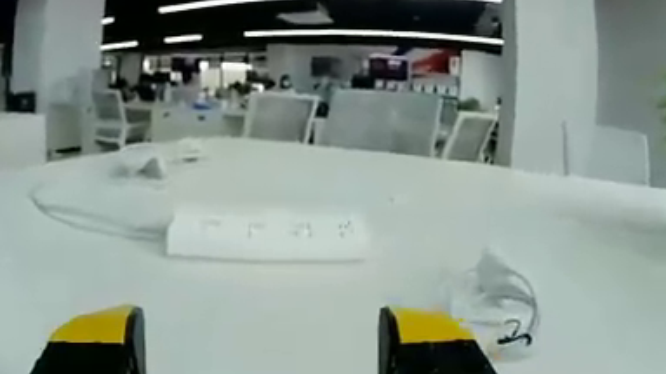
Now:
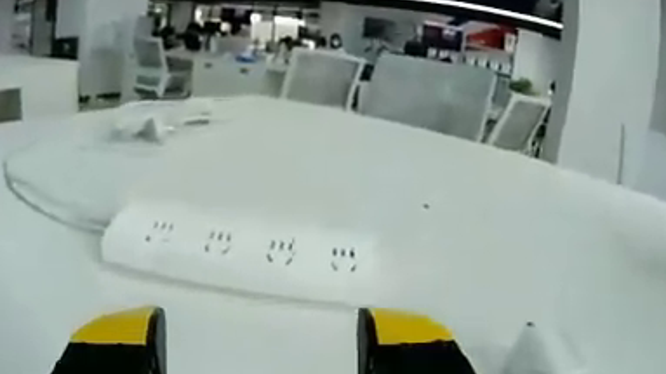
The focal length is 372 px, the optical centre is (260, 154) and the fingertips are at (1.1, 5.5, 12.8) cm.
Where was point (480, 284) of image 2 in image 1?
[452, 246]
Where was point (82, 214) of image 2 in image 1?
[130, 227]
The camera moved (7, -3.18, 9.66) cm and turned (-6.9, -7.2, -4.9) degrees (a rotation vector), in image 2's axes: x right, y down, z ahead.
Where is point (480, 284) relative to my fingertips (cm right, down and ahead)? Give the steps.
In image 1: (452, 246)
Lens distortion: too large to triangulate
Depth by eye ≈ 27.4 cm
Right of the camera ≈ 19.7 cm
Down from the camera ≈ 11.6 cm
Offset = (right, down, depth) - fingertips = (19.7, 11.6, 27.4) - (1.1, 5.5, 12.8) = (18.6, 6.1, 14.6) cm
Would the fingertips close on that exact spot? no
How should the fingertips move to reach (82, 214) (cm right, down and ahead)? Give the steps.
In image 1: (130, 227)
Lens distortion: too large to triangulate
Depth by eye ≈ 32.5 cm
Right of the camera ≈ -17.1 cm
Down from the camera ≈ 5.8 cm
Offset = (right, down, depth) - fingertips = (-17.1, 5.8, 32.5) - (1.1, 5.5, 12.8) = (-18.2, 0.3, 19.7) cm
Would the fingertips close on that exact spot? no
